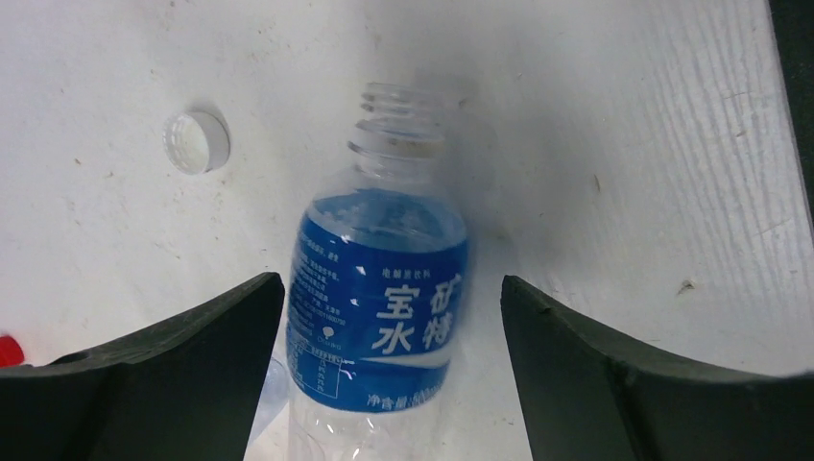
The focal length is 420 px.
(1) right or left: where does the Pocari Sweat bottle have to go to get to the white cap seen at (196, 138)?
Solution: left
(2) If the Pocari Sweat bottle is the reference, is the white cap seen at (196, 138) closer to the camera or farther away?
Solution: farther
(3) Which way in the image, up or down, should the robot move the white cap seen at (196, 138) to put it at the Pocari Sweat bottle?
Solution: down
